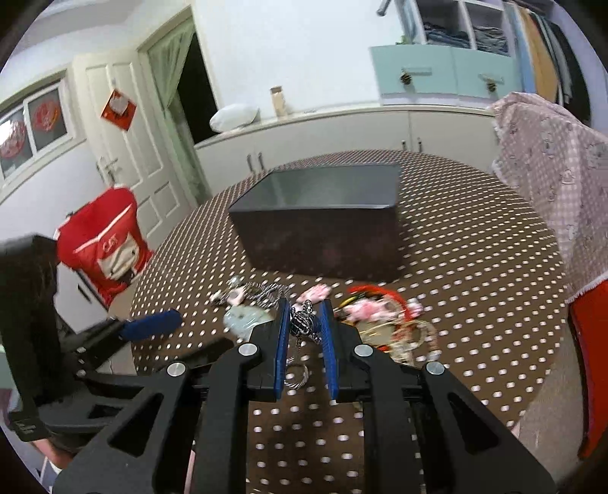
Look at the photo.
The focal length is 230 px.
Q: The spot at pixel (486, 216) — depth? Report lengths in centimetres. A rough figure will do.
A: 21 centimetres
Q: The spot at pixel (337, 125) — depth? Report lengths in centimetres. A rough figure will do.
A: 90 centimetres
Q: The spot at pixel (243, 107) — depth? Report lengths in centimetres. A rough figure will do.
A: 128 centimetres
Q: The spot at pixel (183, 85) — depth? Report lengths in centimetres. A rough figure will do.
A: 168 centimetres
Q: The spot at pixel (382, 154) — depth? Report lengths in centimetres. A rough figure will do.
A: 45 centimetres
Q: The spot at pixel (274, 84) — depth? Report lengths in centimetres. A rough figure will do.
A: 124 centimetres
